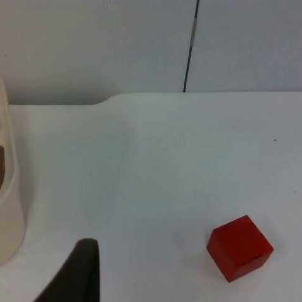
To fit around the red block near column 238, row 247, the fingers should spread 6.6 cm.
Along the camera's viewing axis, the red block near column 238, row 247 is 43.8 cm out.
